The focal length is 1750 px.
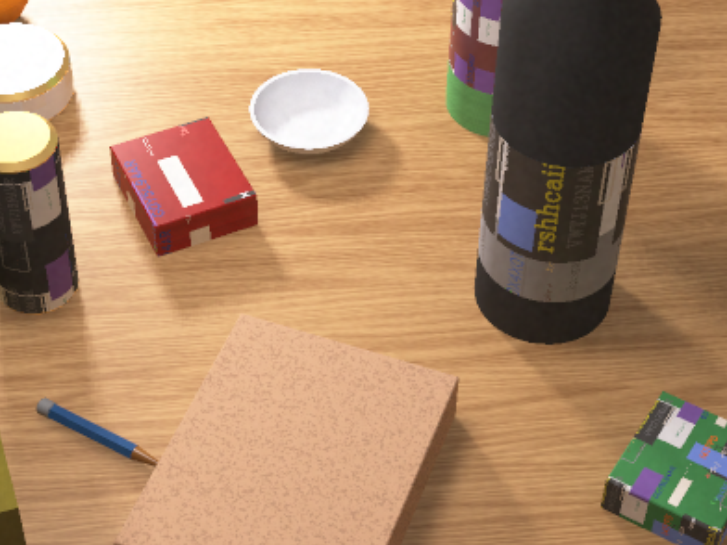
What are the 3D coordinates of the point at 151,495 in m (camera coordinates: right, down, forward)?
(-0.119, 0.125, 0.978)

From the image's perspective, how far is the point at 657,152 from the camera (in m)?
1.230

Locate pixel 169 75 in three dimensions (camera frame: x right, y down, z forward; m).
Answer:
(-0.142, -0.145, 1.277)

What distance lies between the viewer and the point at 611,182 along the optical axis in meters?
1.014

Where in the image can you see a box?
(685, 475)

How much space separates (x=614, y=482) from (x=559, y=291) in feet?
0.429

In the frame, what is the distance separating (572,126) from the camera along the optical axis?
0.972 metres

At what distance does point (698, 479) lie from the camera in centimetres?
100.5

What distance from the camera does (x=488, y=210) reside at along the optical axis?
1063mm

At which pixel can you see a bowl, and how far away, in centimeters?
(308, 110), 124.8 centimeters

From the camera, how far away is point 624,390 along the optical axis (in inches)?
42.70

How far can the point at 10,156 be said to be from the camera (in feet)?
3.354

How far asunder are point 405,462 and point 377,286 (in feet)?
0.571

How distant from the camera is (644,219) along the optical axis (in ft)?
3.889
